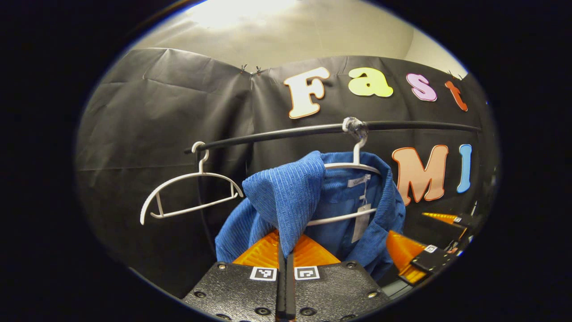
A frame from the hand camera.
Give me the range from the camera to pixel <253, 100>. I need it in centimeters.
Maybe 84.5 cm.
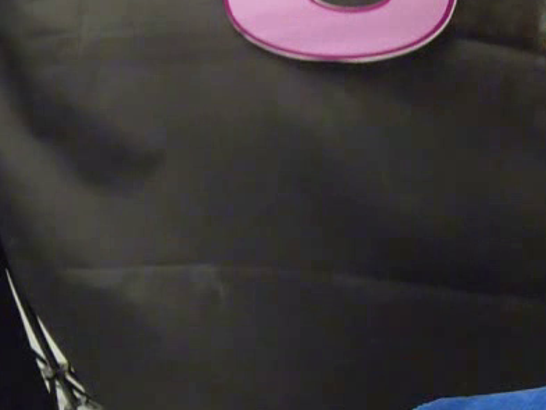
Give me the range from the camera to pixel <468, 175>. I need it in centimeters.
Maybe 44.6 cm.
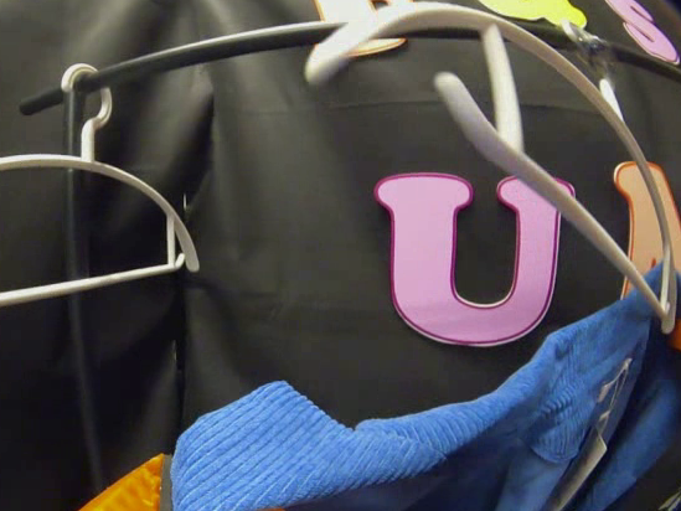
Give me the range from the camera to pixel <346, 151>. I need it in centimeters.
Maybe 63.2 cm.
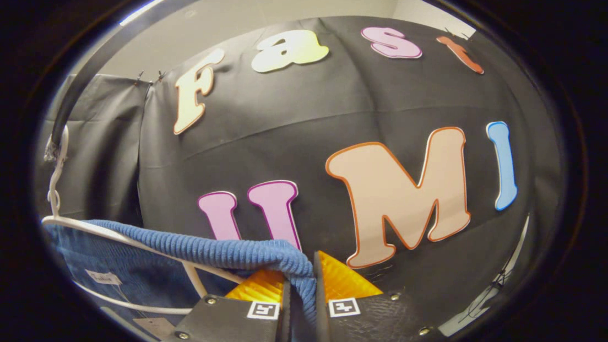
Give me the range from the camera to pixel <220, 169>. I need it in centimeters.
Maybe 43.6 cm.
